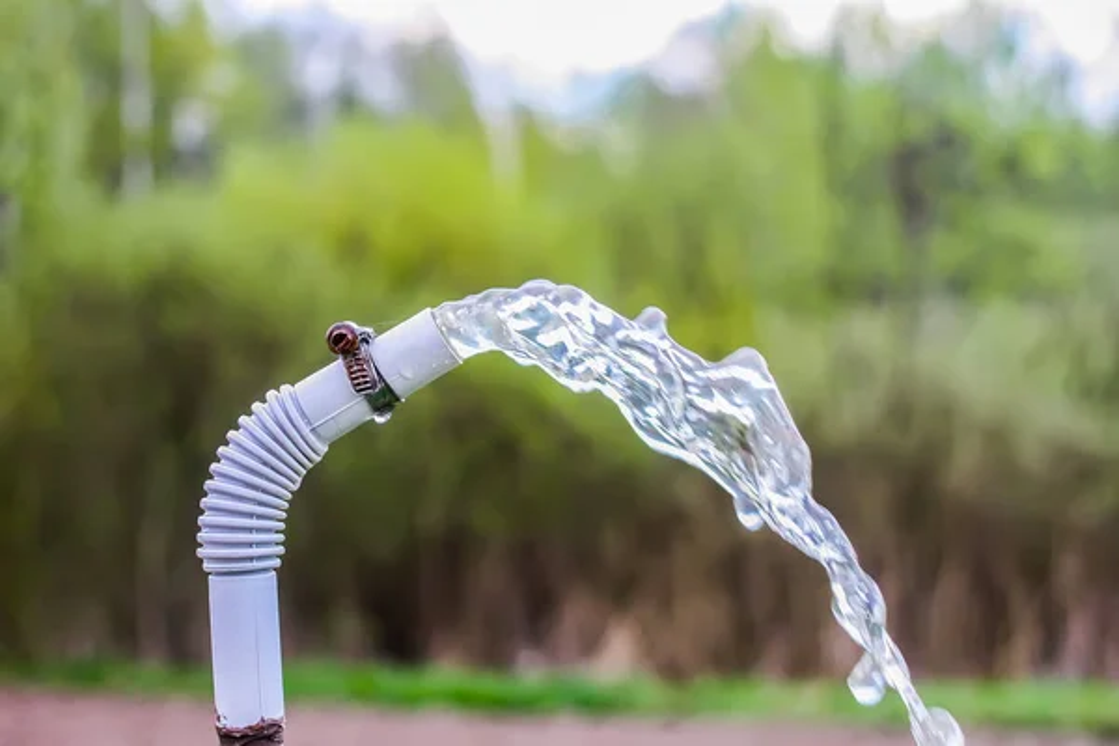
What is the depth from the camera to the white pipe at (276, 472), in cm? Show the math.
Opposite edges: (428, 309), (224, 745)
Real size across the line of sight ≈ 16.3 cm
Apparent size = √((428 - 224)² + (745 - 309)²) = 481 px
Focal length ≈ 3070 px
Distance = focal length · real size / apparent size = 3070 · 16.3 / 481 = 104.0 cm
